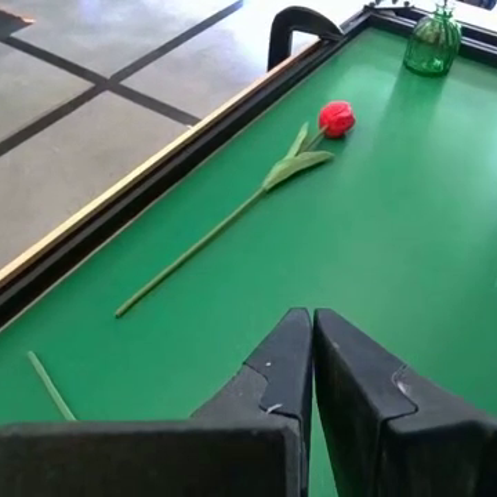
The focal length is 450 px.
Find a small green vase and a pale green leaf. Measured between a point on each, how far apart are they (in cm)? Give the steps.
Small green vase: pixel (435, 39), depth ≈ 56.5 cm
Pale green leaf: pixel (309, 159), depth ≈ 45.3 cm
Gap across the image ≈ 24.6 cm
Depth gap = 56.5 - 45.3 = 11.2 cm
Straight-line distance = sqrt(gap across the image^2 + depth gap^2) = sqrt(24.6^2 + 11.2^2) = 27.0 cm
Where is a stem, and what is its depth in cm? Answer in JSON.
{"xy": [205, 240], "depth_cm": 39.2}
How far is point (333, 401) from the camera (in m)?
0.08
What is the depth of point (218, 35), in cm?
240.5
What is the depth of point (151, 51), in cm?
225.3
